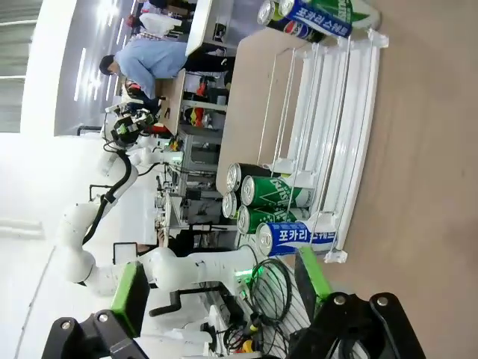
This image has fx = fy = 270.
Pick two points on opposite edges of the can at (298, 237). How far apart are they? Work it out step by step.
True size ≈ 13.4 cm
Opposite edges: (255, 240), (334, 236)
Size in the image = √((334 - 255)² + (240 - 236)²) = 79 px
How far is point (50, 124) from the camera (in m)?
3.43
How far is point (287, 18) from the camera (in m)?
0.41
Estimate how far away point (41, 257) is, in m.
3.34
